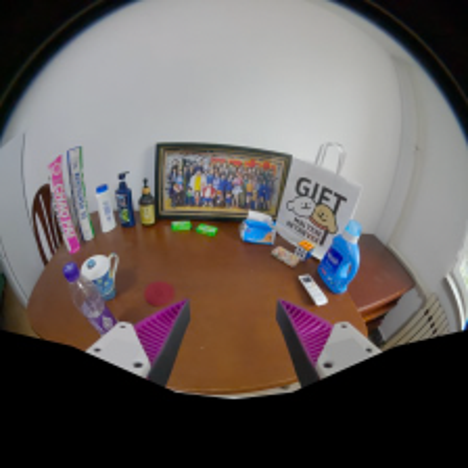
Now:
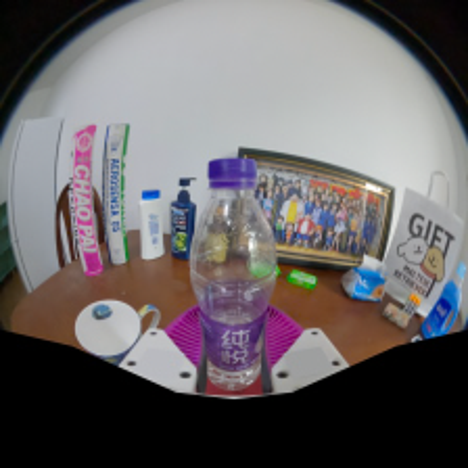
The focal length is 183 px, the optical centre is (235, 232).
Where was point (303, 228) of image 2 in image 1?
[207, 193]
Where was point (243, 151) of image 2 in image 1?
[160, 145]
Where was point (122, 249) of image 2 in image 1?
[89, 229]
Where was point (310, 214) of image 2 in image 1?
[211, 183]
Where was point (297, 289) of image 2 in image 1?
[203, 237]
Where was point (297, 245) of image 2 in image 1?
[205, 206]
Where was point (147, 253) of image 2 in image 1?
[105, 228]
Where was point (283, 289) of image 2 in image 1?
[193, 237]
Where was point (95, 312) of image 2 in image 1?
[88, 264]
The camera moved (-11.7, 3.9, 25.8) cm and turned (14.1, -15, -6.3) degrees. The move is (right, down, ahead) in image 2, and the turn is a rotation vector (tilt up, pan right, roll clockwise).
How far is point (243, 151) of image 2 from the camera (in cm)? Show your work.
Match in image 1: (160, 145)
Lens distortion: too large to triangulate
Depth by eye ≈ 51.8 cm
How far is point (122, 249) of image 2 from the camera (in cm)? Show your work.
Match in image 1: (89, 229)
Lens distortion: too large to triangulate
Depth by eye ≈ 44.1 cm
